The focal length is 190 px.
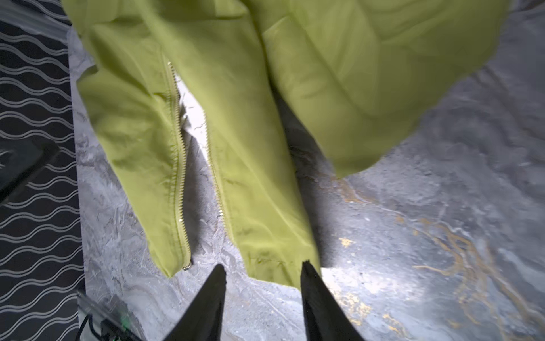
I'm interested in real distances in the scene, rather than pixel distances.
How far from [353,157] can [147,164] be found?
243mm

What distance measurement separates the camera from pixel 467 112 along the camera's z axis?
0.423 feet

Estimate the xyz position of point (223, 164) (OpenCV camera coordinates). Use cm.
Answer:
(-4.4, -0.2, 21.1)

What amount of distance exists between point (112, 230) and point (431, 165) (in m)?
0.568

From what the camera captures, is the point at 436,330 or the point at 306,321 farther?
the point at 436,330

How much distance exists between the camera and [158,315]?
0.343 m

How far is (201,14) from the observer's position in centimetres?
16.7

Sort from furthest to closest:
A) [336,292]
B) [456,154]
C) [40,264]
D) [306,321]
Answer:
1. [40,264]
2. [336,292]
3. [456,154]
4. [306,321]

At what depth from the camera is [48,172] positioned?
543mm

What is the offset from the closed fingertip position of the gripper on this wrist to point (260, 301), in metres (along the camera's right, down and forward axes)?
(-0.002, 0.099, 0.130)

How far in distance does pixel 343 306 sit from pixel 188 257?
0.190m

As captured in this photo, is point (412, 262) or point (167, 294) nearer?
point (412, 262)

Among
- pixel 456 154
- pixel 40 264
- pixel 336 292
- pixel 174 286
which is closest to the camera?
pixel 456 154

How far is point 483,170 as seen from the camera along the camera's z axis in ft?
0.413

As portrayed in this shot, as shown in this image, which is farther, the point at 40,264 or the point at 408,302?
the point at 40,264

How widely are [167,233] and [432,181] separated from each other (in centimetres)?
27.1

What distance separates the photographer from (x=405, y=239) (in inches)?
5.87

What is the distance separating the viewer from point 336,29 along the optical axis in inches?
5.30

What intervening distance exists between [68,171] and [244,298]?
679 mm

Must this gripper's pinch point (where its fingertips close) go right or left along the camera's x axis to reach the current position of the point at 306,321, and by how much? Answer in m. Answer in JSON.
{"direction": "right", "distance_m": 0.021}

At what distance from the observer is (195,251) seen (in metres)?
0.284

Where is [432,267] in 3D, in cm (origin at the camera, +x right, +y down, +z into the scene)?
(12.6, 7.0, 14.1)

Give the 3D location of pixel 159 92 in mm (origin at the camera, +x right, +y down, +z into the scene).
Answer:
(-142, -95, 261)

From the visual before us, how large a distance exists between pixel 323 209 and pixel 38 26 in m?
0.881

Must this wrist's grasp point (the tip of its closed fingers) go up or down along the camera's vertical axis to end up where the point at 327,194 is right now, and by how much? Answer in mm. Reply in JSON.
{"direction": "up", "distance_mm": 26}

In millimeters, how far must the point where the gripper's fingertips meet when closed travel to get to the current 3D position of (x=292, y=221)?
68

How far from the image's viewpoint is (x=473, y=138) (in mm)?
128
